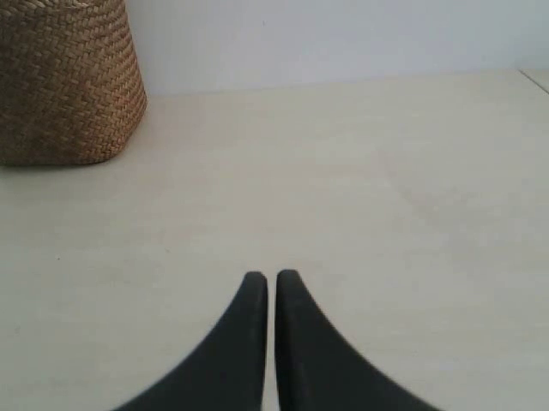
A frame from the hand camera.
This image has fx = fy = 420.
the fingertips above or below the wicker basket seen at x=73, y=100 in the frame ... below
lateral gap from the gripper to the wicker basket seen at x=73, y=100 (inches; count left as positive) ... +8.5
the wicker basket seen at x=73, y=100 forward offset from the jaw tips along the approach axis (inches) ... 14.8
